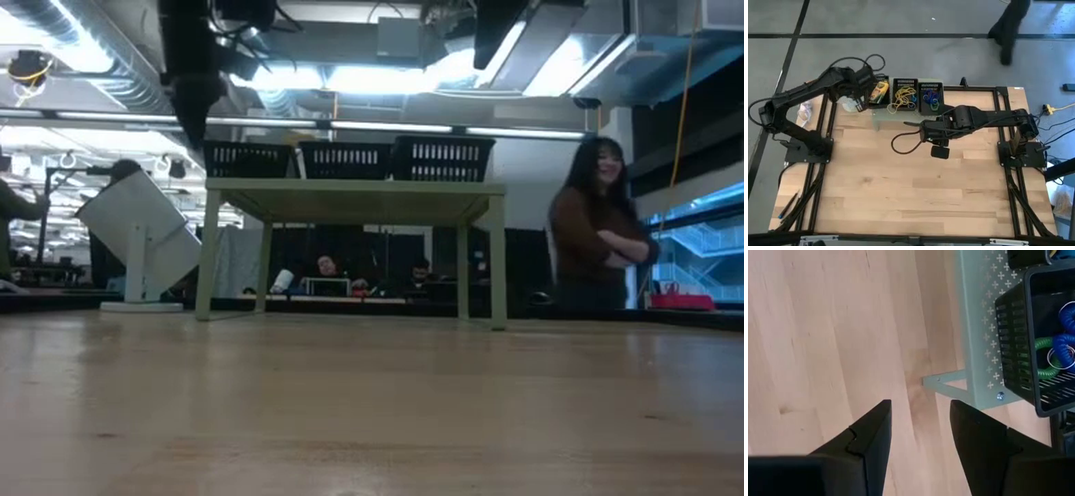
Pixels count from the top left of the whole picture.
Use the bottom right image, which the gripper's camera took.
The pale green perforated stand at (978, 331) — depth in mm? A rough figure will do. 213 millimetres.
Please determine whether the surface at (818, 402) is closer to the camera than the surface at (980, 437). No.
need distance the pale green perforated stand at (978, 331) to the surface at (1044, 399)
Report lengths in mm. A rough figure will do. 83 millimetres.
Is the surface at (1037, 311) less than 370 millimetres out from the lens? Yes.
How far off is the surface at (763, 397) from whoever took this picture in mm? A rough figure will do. 294 millimetres.
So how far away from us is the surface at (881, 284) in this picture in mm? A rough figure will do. 329 millimetres.
